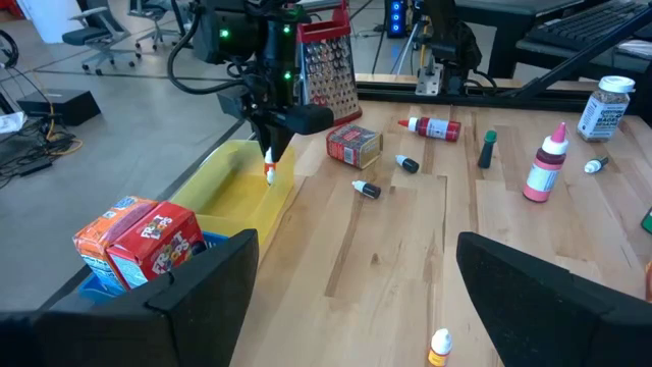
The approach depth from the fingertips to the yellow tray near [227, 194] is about 35.6cm.
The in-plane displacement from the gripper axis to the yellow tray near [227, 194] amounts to 16.1cm left and 12.0cm down.
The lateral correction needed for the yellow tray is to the left.
